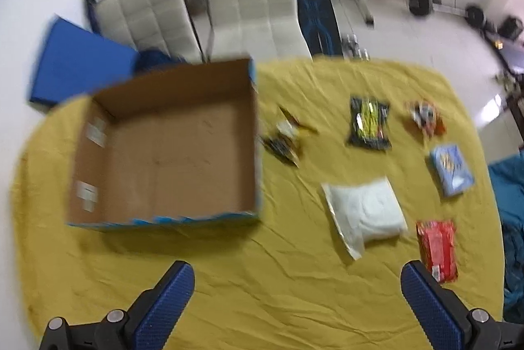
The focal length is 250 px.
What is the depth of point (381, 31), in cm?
161.1
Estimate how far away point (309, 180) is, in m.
0.433
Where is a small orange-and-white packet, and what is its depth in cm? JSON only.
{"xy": [426, 115], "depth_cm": 43.2}
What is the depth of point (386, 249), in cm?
40.2
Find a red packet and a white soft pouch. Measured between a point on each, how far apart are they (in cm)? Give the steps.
Red packet: at (438, 250), depth: about 38.4 cm
White soft pouch: at (367, 213), depth: about 37.0 cm
Offset across the image: about 16.0 cm
Depth offset = 38.4 - 37.0 = 1.4 cm
Distance = sqrt(offset across the image^2 + depth offset^2) = sqrt(16.0^2 + 1.4^2) = 16.1 cm
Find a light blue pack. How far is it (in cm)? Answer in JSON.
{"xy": [452, 172], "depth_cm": 41.8}
